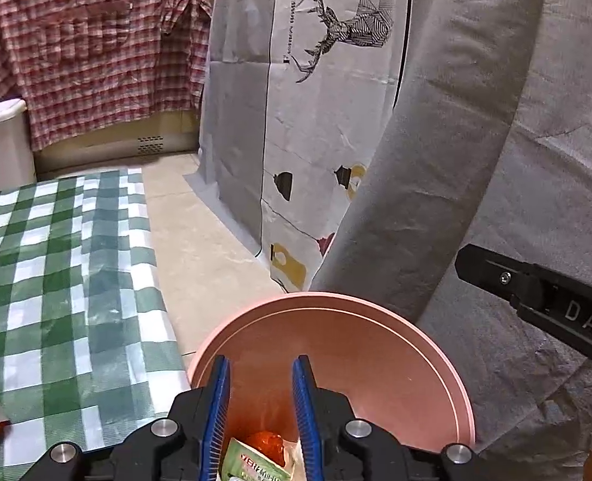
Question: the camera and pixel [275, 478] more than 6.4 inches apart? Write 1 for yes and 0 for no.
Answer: 1

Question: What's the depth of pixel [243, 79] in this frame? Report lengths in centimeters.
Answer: 72.2 centimeters

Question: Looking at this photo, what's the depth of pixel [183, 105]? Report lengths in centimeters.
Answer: 113.3 centimeters

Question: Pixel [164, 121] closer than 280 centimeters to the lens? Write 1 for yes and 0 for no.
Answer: 1

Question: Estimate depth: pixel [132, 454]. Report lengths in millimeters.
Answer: 57 millimeters

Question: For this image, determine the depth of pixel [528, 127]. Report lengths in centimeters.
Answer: 25.2 centimeters

